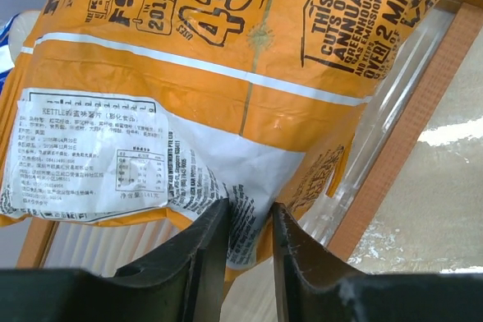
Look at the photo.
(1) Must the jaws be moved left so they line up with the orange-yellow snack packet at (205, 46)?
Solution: yes
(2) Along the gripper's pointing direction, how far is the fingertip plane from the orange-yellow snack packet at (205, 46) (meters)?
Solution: 0.03 meters ahead.
